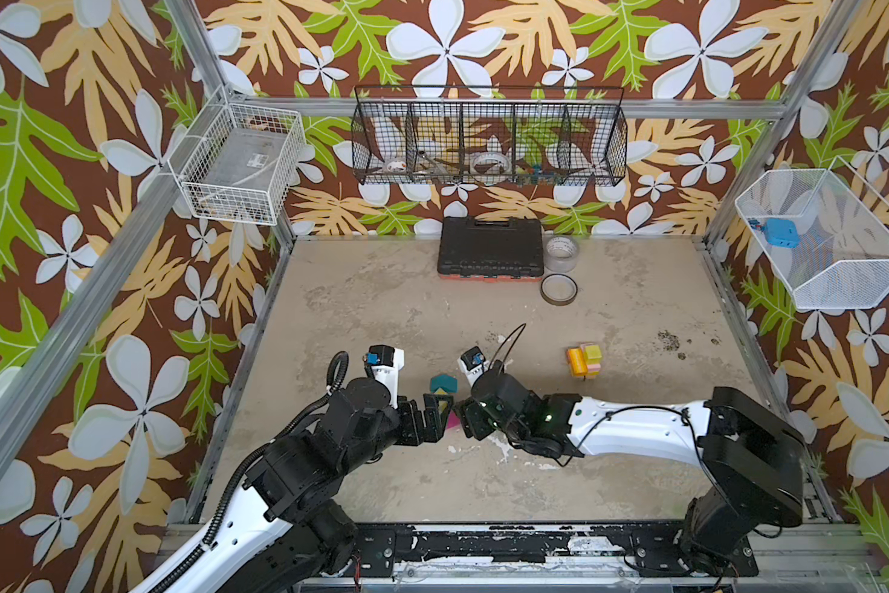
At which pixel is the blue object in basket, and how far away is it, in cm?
(779, 233), 87.7 cm
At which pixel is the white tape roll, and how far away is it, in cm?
(488, 162), 100.3 cm
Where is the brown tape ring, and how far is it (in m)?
(556, 289), 1.106 m
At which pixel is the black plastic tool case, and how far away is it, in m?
(468, 248), 1.155 m
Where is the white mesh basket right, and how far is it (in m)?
(834, 243), 0.828 m
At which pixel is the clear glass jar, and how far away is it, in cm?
(560, 252), 118.7 cm
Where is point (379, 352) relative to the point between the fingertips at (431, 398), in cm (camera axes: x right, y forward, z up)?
-6.8, -8.6, 8.8
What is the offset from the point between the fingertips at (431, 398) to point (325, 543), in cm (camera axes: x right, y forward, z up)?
-14.3, -9.4, -18.4
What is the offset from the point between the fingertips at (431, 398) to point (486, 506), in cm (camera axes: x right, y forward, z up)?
9.1, 8.2, -21.9
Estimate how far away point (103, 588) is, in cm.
63.8
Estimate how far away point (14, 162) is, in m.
0.514
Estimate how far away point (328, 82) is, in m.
0.920
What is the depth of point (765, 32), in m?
0.850
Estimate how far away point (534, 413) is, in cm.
64.5
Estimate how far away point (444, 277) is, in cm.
112.6
